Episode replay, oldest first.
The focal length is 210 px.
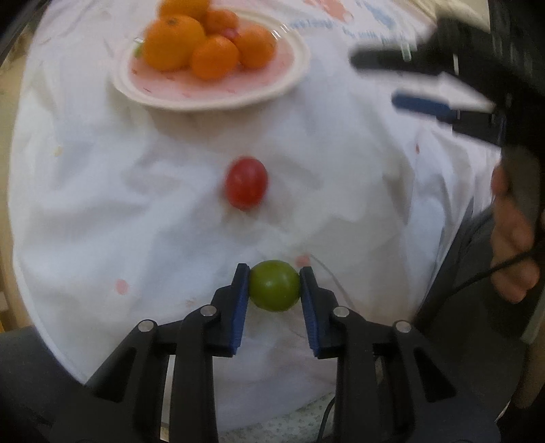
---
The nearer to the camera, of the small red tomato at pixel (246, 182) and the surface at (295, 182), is the small red tomato at pixel (246, 182).
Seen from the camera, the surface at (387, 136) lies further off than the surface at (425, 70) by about 12 cm.
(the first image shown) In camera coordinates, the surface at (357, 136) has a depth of 18 cm.
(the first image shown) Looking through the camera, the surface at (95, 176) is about 12 cm away.
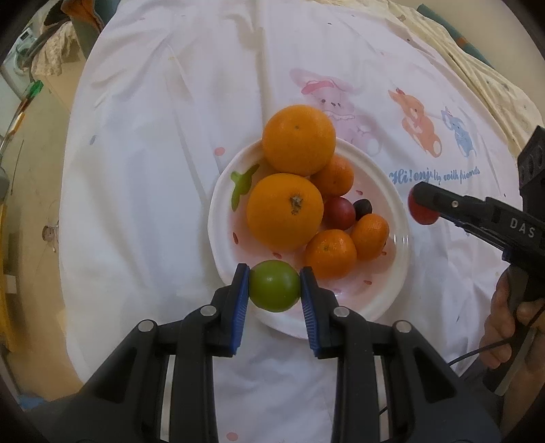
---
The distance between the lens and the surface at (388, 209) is 21 cm.
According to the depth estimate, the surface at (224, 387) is 13 cm from the camera.
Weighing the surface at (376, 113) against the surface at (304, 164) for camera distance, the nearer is the surface at (304, 164).
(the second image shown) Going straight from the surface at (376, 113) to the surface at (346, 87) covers 6 cm.
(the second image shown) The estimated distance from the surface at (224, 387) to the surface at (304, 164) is 20 cm.
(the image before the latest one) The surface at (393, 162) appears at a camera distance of 18 cm.
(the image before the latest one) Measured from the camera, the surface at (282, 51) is 18 cm away.
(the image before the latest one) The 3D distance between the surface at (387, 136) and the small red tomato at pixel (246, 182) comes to 16 cm.
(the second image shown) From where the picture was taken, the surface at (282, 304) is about 11 cm away.
